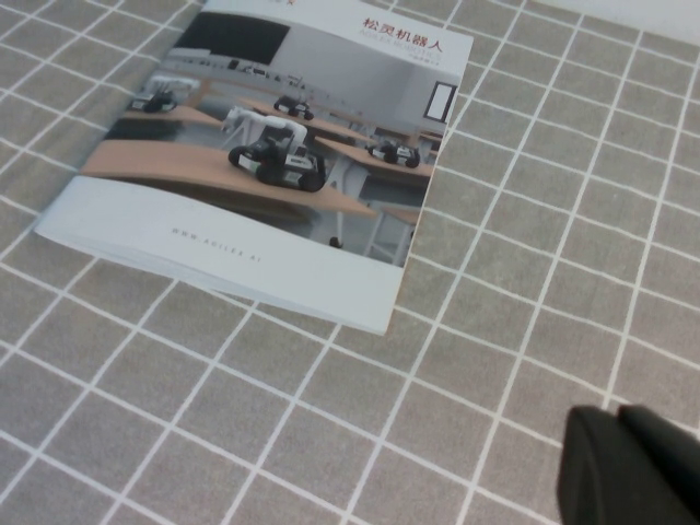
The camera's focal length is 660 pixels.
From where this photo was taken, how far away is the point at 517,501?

0.316 metres

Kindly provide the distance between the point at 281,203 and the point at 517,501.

0.212 metres

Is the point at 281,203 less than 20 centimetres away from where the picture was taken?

nope

